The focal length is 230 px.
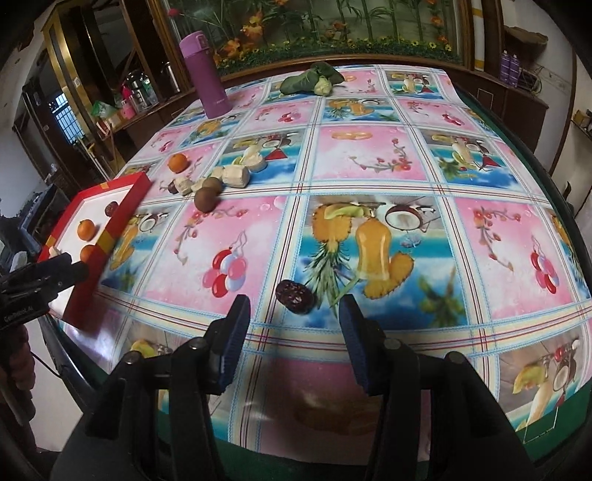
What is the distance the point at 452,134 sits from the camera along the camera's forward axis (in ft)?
0.816

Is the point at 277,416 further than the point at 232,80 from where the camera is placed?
No

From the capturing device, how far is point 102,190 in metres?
0.333

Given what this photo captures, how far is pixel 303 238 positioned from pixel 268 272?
0.131 ft

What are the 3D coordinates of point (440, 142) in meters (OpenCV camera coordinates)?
(0.198, -0.137, 0.238)

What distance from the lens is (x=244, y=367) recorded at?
12.8 cm

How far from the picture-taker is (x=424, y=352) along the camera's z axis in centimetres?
10.9

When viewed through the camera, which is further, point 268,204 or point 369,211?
point 268,204

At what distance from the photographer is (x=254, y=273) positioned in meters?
0.174

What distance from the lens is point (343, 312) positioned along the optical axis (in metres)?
0.107

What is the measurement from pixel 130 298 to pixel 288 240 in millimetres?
172

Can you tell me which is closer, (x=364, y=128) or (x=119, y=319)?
(x=119, y=319)

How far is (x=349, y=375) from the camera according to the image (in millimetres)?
113

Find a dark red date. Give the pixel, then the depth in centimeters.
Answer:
(295,292), 14.3 centimeters

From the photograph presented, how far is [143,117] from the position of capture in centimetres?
118.3

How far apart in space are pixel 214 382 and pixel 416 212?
0.632ft

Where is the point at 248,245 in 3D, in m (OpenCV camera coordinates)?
(-0.038, 0.001, 0.194)

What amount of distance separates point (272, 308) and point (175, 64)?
1.680 m

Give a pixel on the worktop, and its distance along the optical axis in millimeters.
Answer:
(370, 162), 232 millimeters
